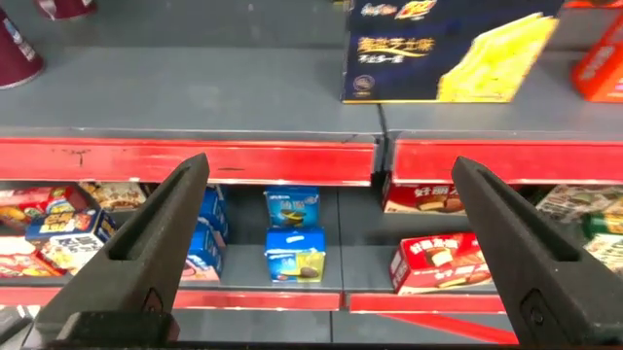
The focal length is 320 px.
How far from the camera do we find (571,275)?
0.072 metres

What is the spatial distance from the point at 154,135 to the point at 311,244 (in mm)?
312

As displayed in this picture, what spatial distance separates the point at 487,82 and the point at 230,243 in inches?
21.74

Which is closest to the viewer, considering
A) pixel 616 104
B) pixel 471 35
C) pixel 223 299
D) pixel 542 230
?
pixel 542 230

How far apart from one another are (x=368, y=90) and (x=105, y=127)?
23.4cm

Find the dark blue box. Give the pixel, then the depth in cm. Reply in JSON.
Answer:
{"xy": [448, 49], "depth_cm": 25.0}

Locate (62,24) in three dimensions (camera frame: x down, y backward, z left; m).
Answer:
(-0.195, -0.407, 0.319)

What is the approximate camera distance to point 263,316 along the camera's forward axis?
846 mm

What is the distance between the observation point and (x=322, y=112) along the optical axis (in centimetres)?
28.8

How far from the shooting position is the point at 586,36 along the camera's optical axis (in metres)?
0.358

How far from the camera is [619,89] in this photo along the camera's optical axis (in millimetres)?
278

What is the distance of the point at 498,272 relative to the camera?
0.310 feet

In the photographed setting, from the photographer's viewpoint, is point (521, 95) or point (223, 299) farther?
point (223, 299)

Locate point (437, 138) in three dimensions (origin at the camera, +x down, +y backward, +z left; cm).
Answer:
(-3.1, -26.6, -10.7)

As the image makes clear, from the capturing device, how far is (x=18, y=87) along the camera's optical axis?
12.51 inches

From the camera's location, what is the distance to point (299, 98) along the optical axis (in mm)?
303

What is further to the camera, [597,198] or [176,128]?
[597,198]

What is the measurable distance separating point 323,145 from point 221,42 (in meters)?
0.207
